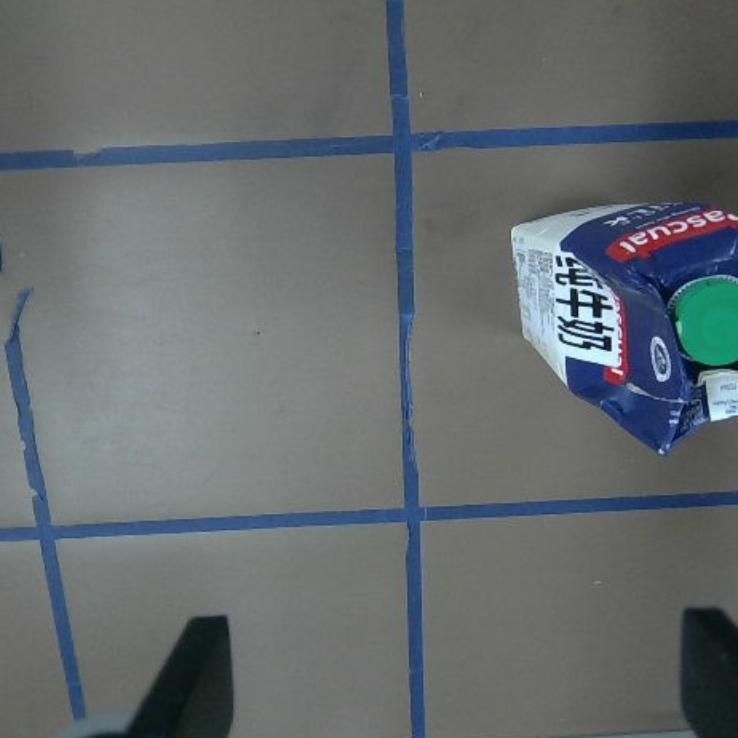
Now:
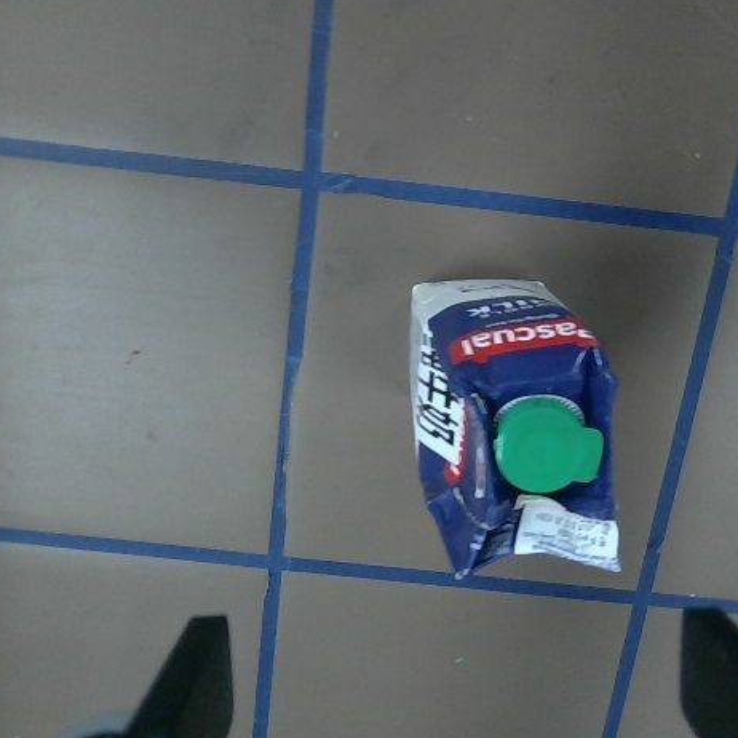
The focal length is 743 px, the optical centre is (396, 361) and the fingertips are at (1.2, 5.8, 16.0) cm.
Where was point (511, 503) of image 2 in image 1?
[694, 381]
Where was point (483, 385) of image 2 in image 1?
[654, 275]
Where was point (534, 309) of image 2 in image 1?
[672, 208]
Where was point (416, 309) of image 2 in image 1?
[523, 245]
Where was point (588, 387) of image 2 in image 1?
out of view
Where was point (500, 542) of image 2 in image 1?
[693, 414]
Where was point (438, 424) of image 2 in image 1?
[588, 335]
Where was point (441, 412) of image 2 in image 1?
[591, 323]
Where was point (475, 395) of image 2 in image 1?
[650, 285]
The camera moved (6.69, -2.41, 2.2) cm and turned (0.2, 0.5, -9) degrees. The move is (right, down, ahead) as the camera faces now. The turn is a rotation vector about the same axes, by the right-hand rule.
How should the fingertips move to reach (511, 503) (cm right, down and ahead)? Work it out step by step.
Match in image 1: (694, 381)
Lens distortion: small
Corrected for the turn = (694, 381) rotated by (-0.2, -0.5, 9) degrees = (680, 429)
Parallax in x = 680 − 511 = 169 px
Pixels from centre = 680 − 396 = 284 px
Depth = (focal length × move right − pixels from centre × move ahead) / parallax = (743 × 6.69 − 284 × 2.2) / 169 = (4970.67 − 624.8) / 169 = 4345.87 / 169 = 25.7 cm
Right of the camera = (x − centre x) × depth / focal length = (511 − 396) × 25.7 / 743 = 4.0 cm
Down from the camera = (y − centre y) × depth / focal length = (503 − 361) × 25.7 / 743 = 4.9 cm
From the fingertips = (right, down, depth) − fingertips = (4.0, 4.9, 25.7) − (1.2, 5.8, 16.0) = (2.8, -0.9, 9.7) cm
Between the fingers? no
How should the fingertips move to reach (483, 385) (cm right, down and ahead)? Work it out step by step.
Match in image 1: (654, 275)
Lens distortion: small
Corrected for the turn = (654, 275) rotated by (-0.2, -0.5, 9) degrees = (657, 319)
Parallax in x = 657 − 483 = 174 px
Pixels from centre = 657 − 396 = 261 px
Depth = (focal length × move right − pixels from centre × move ahead) / parallax = (743 × 6.69 − 261 × 2.2) / 174 = (4970.67 − 574.2) / 174 = 4396.47 / 174 = 25.3 cm
Right of the camera = (x − centre x) × depth / focal length = (483 − 396) × 25.3 / 743 = 3.0 cm
Down from the camera = (y − centre y) × depth / focal length = (385 − 361) × 25.3 / 743 = 0.8 cm
From the fingertips = (right, down, depth) − fingertips = (3.0, 0.8, 25.3) − (1.2, 5.8, 16.0) = (1.8, -5.0, 9.3) cm
Between the fingers? no
